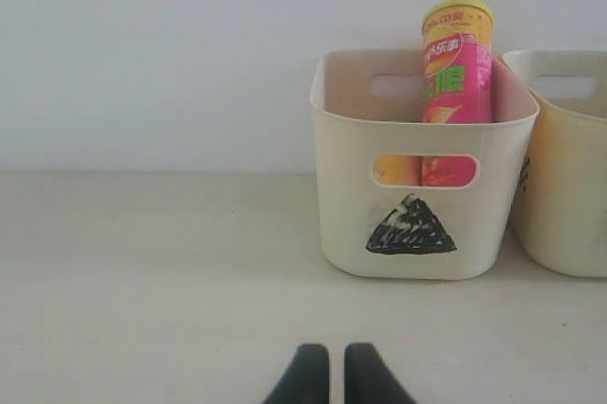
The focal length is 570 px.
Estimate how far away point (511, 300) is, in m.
0.481
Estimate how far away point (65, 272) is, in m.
0.514
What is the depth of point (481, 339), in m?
0.436
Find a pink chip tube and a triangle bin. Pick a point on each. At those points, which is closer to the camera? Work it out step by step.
Pink chip tube: at (458, 72), depth ≈ 54.1 cm
Triangle bin: at (343, 220), depth ≈ 47.1 cm
Compare the depths: 47.1 < 54.1
Closer to the camera: triangle bin
